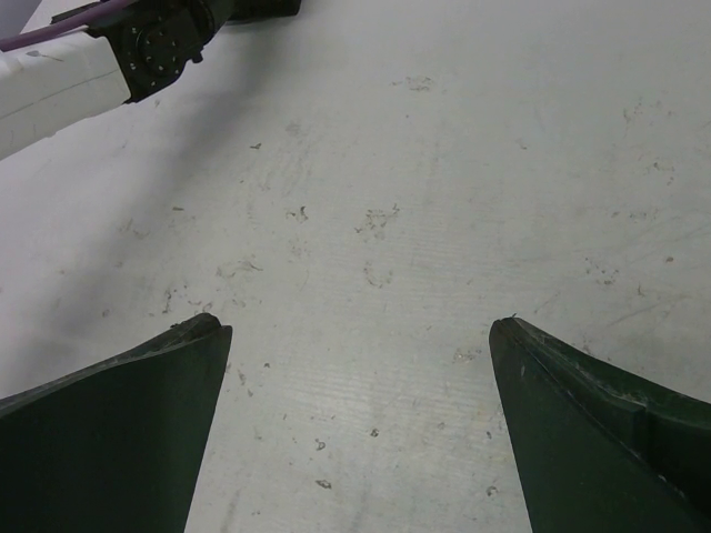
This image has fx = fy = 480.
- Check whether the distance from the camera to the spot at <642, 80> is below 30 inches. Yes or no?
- Yes.
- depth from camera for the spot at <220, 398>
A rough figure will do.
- 14 inches.
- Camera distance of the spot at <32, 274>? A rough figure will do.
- 18 inches.
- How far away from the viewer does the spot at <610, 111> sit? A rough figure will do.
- 14 inches.
